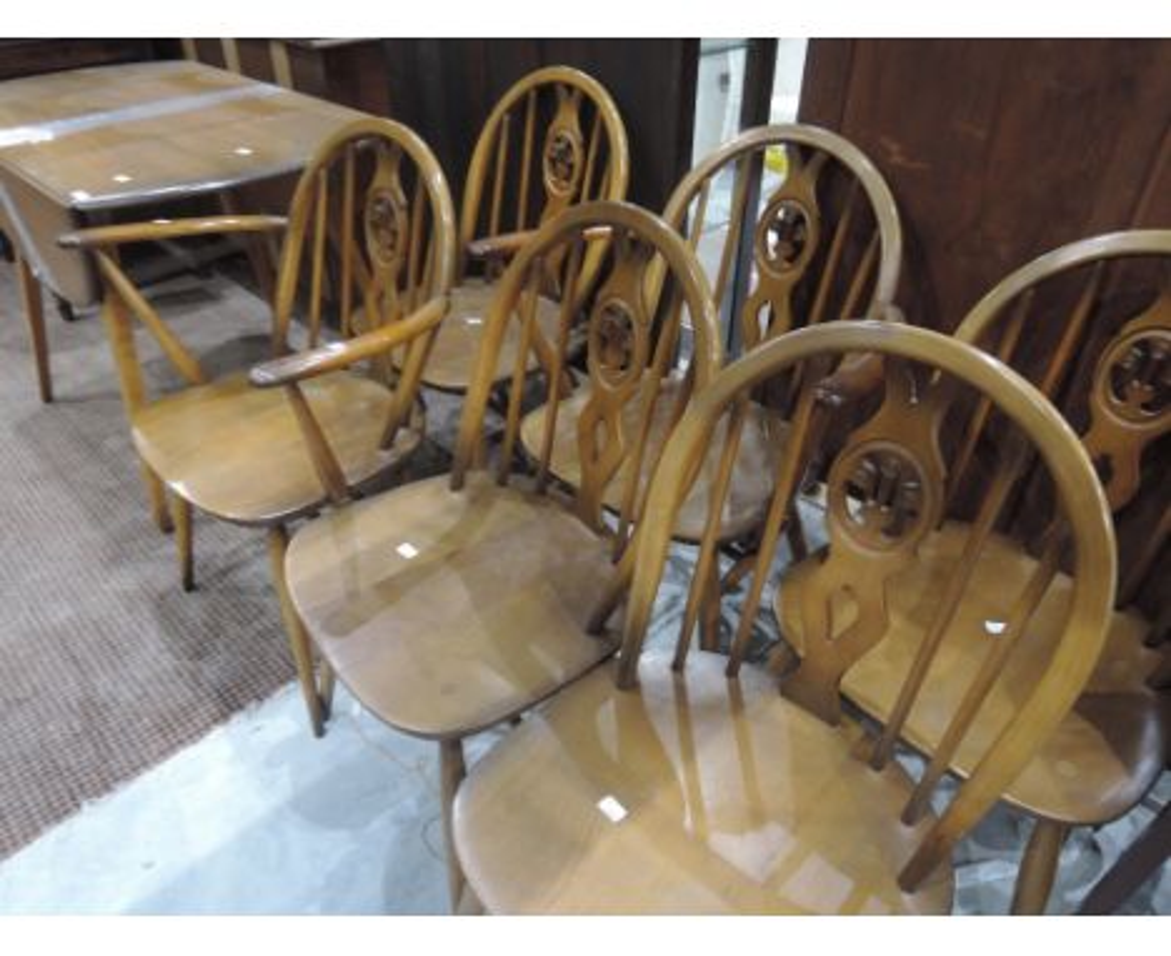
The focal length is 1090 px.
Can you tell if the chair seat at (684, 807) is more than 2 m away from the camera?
no
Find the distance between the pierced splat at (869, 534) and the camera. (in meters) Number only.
1.08
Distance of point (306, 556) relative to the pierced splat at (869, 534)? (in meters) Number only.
0.71
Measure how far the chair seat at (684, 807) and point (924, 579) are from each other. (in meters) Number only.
0.46
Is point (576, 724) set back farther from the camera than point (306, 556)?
no
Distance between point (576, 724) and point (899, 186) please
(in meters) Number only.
0.86
